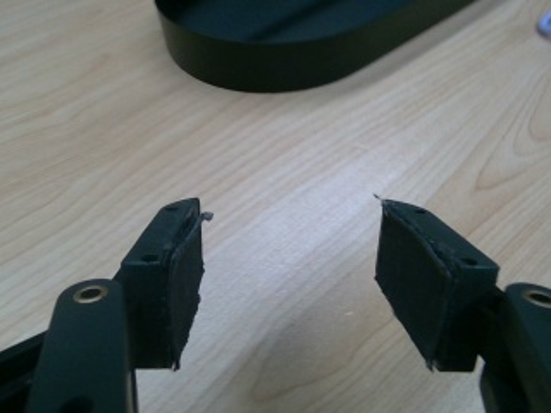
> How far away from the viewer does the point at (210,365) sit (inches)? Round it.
The camera is 5 in from the point at (210,365).
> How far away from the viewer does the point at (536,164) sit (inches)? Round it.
The camera is 7 in from the point at (536,164).
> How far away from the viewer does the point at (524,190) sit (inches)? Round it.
The camera is 7 in from the point at (524,190).
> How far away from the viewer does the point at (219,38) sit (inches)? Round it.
The camera is 8 in from the point at (219,38).
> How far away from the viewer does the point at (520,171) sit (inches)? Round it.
The camera is 7 in from the point at (520,171).
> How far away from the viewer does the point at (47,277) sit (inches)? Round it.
The camera is 6 in from the point at (47,277).
